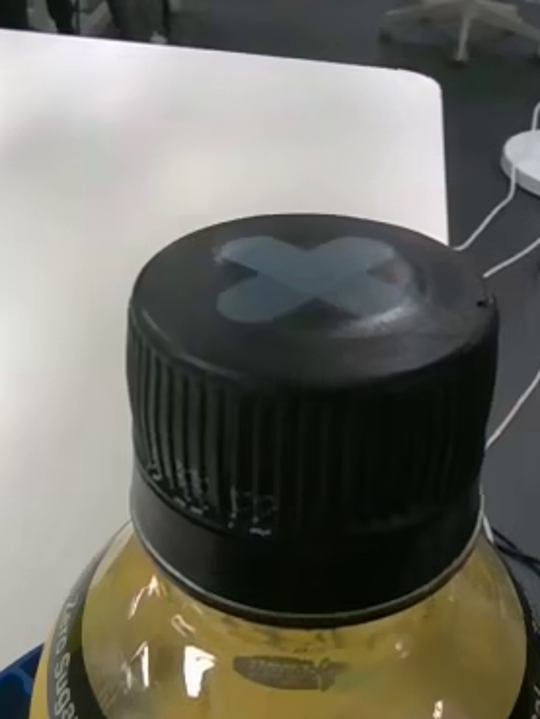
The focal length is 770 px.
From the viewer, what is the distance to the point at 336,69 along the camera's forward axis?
72.9 centimetres

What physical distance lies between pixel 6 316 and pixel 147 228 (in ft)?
0.378

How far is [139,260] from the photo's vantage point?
1.500ft

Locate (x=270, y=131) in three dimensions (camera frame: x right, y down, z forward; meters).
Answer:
(0.000, -0.181, 0.611)

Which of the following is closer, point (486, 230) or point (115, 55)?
point (115, 55)

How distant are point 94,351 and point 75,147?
0.811ft

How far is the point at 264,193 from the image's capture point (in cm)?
52.8

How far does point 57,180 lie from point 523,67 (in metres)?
2.940

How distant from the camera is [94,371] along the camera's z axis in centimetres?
37.7

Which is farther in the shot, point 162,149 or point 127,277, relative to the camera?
point 162,149

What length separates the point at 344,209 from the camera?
51.5 cm

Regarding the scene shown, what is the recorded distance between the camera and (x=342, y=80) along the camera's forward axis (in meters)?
0.703

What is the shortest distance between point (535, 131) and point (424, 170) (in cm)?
204.5

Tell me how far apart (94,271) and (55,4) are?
131.8 centimetres

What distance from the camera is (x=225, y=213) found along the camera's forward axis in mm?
506

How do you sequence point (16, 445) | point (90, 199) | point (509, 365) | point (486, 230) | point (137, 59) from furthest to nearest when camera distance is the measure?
point (486, 230) → point (509, 365) → point (137, 59) → point (90, 199) → point (16, 445)

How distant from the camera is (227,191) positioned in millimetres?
528

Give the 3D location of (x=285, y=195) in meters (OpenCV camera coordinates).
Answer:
(0.011, -0.112, 0.527)

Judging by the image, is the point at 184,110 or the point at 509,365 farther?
the point at 509,365

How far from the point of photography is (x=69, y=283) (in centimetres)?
43.6

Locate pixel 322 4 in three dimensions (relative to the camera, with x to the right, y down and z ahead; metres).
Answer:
(0.250, -1.672, 3.622)

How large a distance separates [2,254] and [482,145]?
223.7 centimetres

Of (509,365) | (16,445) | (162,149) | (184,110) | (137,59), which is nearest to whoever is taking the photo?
(16,445)
